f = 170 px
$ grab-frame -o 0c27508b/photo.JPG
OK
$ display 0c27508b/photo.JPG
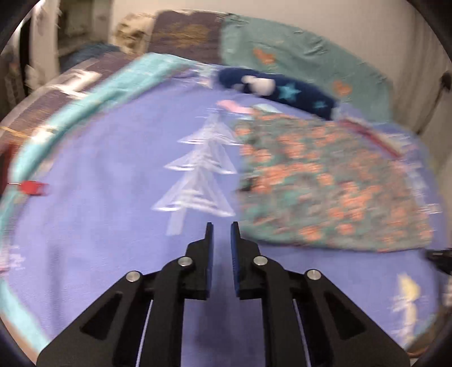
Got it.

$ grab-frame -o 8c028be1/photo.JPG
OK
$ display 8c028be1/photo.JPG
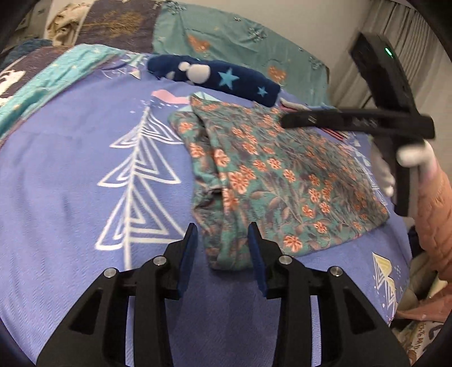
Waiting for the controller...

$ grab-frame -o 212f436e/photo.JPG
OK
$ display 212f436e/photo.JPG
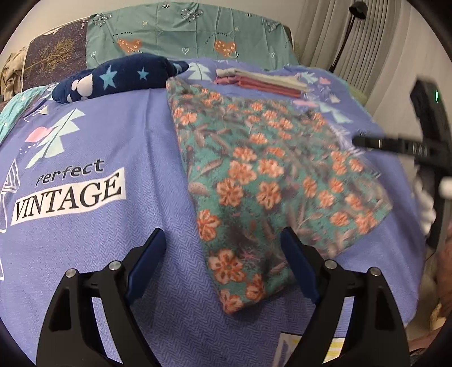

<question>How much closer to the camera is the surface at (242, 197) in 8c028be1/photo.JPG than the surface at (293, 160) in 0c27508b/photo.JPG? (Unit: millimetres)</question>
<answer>75 mm</answer>
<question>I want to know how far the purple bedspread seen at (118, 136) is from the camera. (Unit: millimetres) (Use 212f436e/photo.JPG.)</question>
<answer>177 mm</answer>
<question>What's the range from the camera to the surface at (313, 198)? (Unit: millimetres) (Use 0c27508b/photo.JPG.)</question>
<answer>178 mm</answer>
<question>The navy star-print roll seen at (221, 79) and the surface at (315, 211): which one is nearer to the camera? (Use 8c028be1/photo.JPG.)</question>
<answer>the surface at (315, 211)</answer>
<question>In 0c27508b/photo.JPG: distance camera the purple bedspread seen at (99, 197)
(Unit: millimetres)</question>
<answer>168 mm</answer>
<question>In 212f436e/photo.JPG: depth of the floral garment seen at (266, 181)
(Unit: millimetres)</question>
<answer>123 mm</answer>
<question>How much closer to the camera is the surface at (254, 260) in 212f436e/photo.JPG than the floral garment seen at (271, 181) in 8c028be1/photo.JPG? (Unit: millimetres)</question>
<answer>77 mm</answer>
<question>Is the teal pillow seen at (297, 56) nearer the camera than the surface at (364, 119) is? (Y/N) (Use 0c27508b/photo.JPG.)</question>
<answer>N</answer>
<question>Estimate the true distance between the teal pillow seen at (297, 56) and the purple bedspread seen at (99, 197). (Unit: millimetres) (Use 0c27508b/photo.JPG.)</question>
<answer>1225 mm</answer>
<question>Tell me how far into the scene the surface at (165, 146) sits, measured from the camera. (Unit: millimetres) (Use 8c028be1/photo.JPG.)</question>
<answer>185 mm</answer>
